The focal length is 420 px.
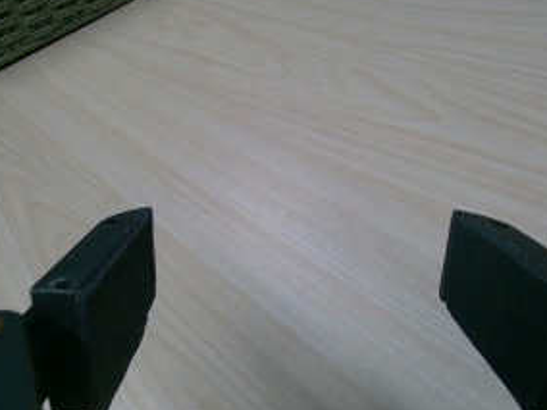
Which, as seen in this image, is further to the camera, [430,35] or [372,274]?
[430,35]

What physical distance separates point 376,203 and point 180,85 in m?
0.16

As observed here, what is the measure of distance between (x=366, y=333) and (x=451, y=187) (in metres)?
0.08

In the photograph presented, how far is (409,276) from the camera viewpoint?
161mm

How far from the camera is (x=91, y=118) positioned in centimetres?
27.3

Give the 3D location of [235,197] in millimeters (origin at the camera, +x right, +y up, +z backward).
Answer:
(-18, 4, -203)

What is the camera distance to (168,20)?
0.35 metres

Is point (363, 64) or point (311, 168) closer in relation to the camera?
point (311, 168)

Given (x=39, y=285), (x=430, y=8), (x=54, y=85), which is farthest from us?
(x=54, y=85)

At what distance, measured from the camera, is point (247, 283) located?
0.17m

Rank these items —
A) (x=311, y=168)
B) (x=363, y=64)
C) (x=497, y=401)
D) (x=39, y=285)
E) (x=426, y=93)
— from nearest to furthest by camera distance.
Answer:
(x=39, y=285)
(x=497, y=401)
(x=311, y=168)
(x=426, y=93)
(x=363, y=64)

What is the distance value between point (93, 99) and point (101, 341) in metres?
0.26

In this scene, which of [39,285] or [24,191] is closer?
[39,285]

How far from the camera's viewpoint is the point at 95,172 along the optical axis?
23.5 centimetres

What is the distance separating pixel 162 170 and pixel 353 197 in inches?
4.07

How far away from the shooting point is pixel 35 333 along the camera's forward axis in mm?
63

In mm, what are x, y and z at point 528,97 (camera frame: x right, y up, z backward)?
(129, 54, -214)

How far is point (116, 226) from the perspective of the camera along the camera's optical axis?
0.09m

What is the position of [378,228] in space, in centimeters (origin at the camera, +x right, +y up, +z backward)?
(4.4, -1.0, -17.7)

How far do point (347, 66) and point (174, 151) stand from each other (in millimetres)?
119

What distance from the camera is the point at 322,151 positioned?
0.21 m

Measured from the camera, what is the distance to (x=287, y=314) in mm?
158

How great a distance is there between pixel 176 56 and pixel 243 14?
7.1 centimetres
